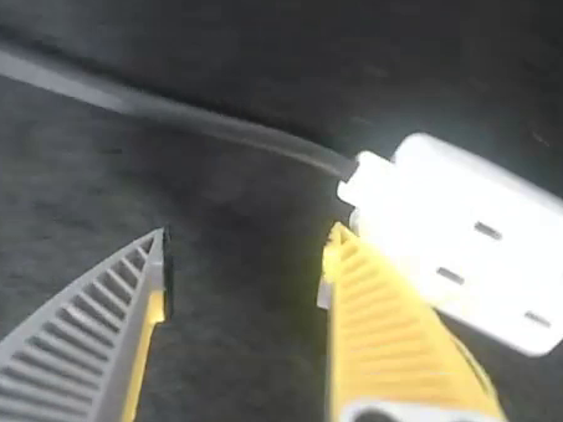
Work out how far pixel (175,122) is from the camera's viewpoint. Report lengths in mm. Leave out the unit. 125
Is the white outlet socket at (490,252) less than 200 mm from the camera? Yes.
depth from camera for pixel (369,37)
Report lengths in mm. Leave out the unit. 121
